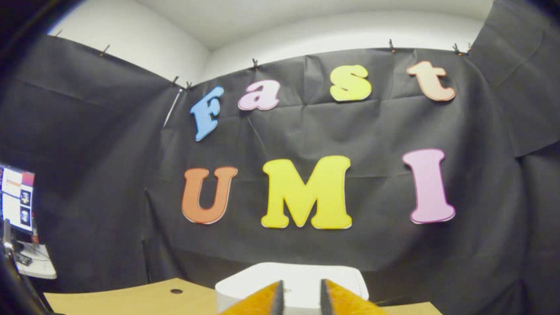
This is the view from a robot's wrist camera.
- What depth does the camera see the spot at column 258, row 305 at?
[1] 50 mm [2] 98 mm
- [2]
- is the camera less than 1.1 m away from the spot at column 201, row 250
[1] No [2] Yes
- [2]
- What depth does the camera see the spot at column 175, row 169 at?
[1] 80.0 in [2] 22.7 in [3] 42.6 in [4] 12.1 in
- [3]
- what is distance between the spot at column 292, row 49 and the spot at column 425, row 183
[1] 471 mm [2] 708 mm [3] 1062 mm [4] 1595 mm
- [4]
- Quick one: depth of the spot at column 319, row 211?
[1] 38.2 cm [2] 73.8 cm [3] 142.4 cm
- [2]
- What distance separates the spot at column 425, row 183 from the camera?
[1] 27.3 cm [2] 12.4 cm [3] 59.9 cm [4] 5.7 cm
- [3]
